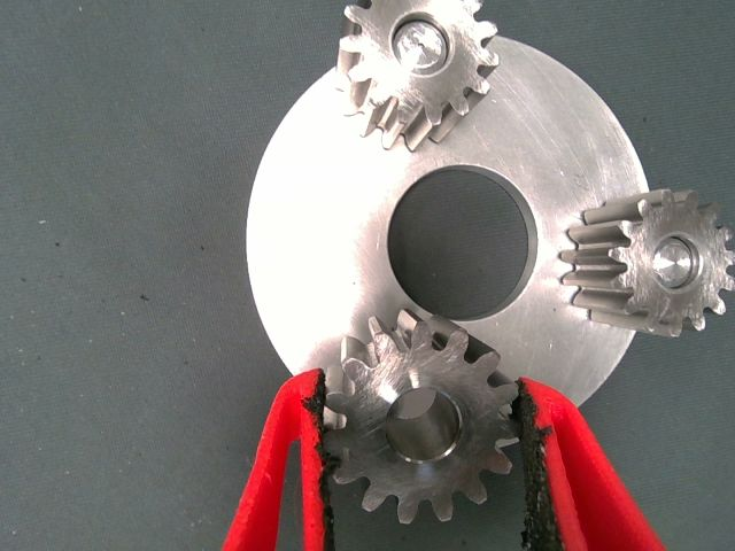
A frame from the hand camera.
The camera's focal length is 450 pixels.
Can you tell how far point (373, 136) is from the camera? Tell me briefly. Looking through the camera, point (373, 136) is about 136 millimeters away.
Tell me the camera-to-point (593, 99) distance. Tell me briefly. Point (593, 99) sits 148 millimeters from the camera.
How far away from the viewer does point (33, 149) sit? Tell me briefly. The camera is separated from point (33, 149) by 131 millimeters.
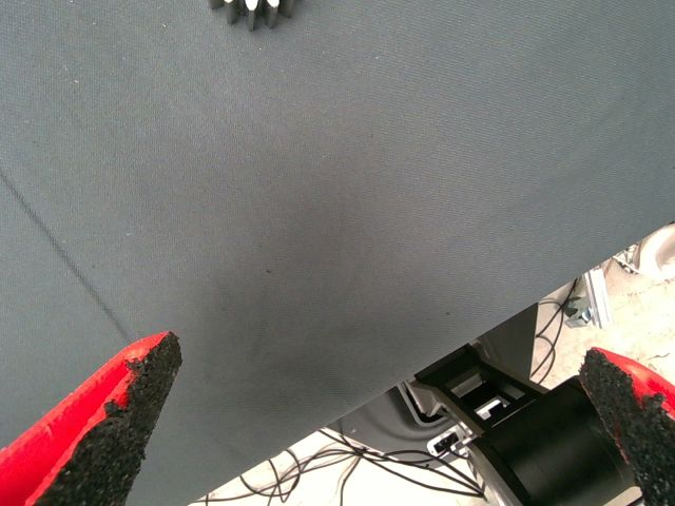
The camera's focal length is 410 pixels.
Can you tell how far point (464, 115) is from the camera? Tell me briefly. Looking through the camera, point (464, 115) is about 197 millimeters away.
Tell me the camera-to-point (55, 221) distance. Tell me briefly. Point (55, 221) sits 167 millimeters from the camera.
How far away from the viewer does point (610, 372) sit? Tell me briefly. The camera is separated from point (610, 372) by 87 millimeters.
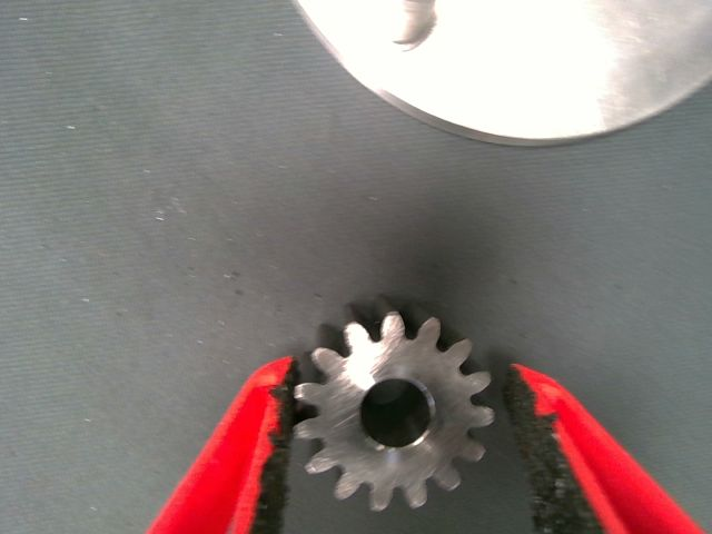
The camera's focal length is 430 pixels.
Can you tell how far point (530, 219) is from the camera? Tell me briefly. Looking through the camera, point (530, 219) is about 112 millimeters away.
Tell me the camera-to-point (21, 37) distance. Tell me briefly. Point (21, 37) sits 99 millimeters from the camera.
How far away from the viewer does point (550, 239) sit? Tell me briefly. The camera is separated from point (550, 239) by 112 millimeters.
